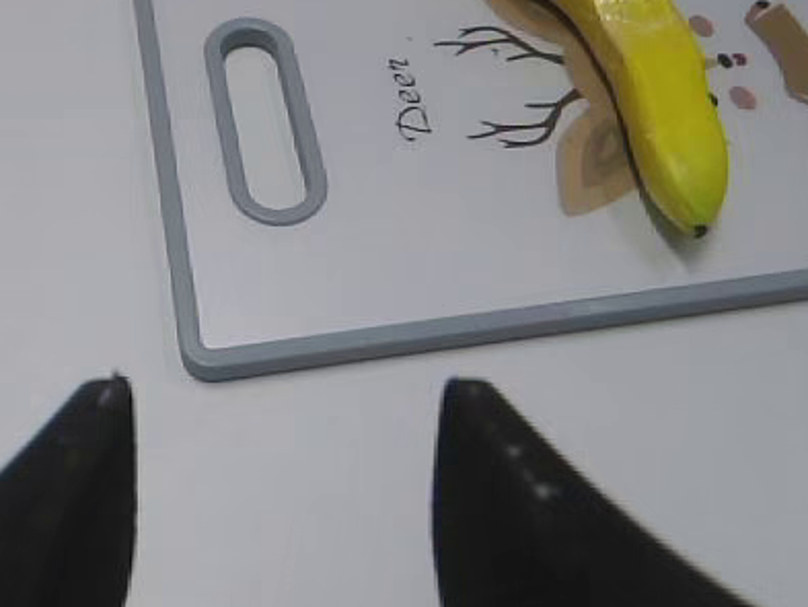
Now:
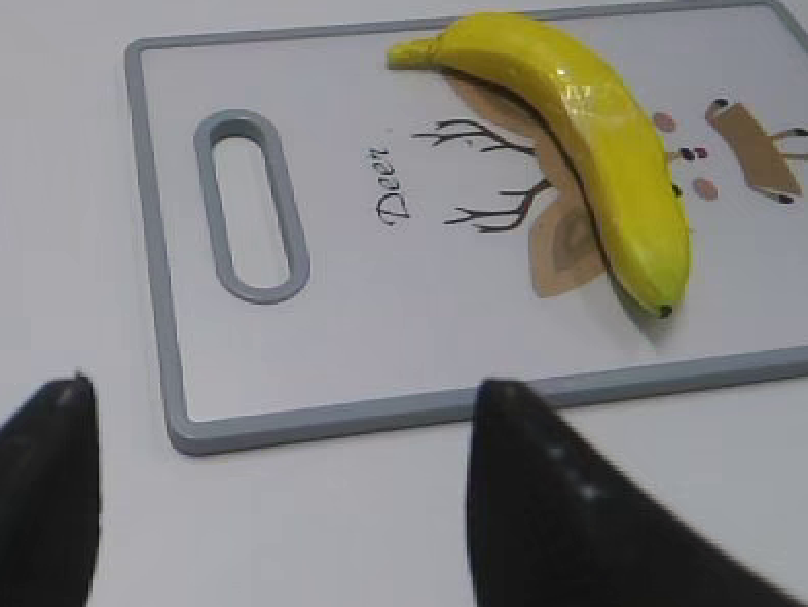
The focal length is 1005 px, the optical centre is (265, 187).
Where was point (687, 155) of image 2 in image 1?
[725, 61]
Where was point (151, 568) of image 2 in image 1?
[167, 497]
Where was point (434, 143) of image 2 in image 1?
[458, 51]
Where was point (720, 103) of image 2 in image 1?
[761, 5]
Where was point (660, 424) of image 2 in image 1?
[691, 347]
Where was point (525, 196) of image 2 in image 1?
[553, 108]
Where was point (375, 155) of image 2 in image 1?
[395, 66]
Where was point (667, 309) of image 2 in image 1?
[702, 229]
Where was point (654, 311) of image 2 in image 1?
[688, 231]
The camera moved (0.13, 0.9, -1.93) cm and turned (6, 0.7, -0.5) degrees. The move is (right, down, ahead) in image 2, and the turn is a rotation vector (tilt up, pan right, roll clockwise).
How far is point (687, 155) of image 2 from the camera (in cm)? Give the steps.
Match in image 1: (725, 61)
Lens distortion: small
Without the rotation = (725, 61) rotated by (-6, -0.7, 0.5) degrees = (708, 171)
Shift in x = 708 − 687 = 21 px
Pixels from centre = 708 − 265 = 443 px
Depth = (focal length × move right − pixels from centre × move ahead) ÷ shift = (1005 × 0.13 − 443 × (-1.93)) ÷ 21 = (130.65 − (-854.99)) ÷ 21 = 985.64 ÷ 21 = 46.9 cm
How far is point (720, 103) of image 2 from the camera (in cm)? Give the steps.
Match in image 1: (761, 5)
Lens distortion: small
Without the rotation = (761, 5) rotated by (-6, -0.7, 0.5) degrees = (741, 117)
Shift in x = 741 − 720 = 21 px
Pixels from centre = 741 − 265 = 476 px
Depth = (focal length × move right − pixels from centre × move ahead) ÷ shift = (1005 × 0.13 − 476 × (-1.93)) ÷ 21 = (130.65 − (-918.68)) ÷ 21 = 1049.33 ÷ 21 = 50.0 cm
